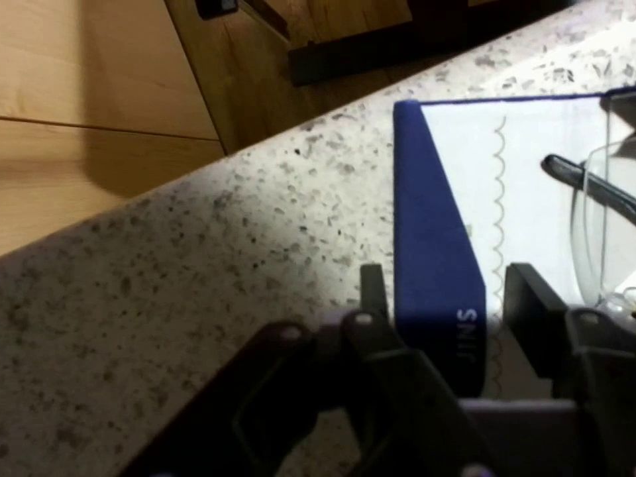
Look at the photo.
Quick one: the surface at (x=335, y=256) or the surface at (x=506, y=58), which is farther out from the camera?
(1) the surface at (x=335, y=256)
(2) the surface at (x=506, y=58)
1
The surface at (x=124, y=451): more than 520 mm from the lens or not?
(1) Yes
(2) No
2
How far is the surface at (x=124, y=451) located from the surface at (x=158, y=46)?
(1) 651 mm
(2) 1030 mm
2
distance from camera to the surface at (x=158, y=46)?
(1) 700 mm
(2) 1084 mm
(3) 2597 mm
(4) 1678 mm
2
